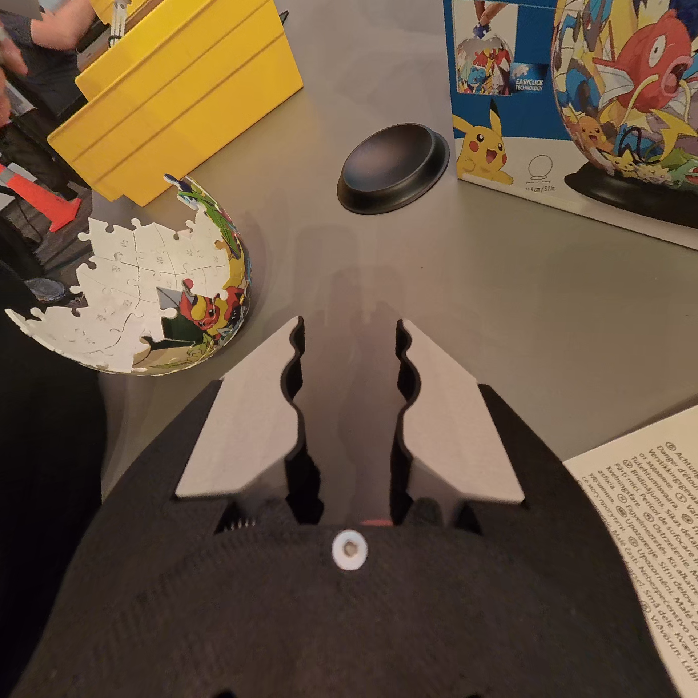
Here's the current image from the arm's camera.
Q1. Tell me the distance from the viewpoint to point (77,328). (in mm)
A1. I'd say 190 millimetres.

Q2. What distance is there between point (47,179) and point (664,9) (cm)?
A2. That's roughly 187.0 centimetres.

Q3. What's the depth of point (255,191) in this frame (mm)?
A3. Close to 307 millimetres.

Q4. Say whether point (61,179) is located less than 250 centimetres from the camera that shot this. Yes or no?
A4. yes

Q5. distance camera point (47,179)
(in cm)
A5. 122.4 centimetres from the camera.

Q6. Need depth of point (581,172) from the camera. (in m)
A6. Roughly 0.145 metres from the viewpoint.

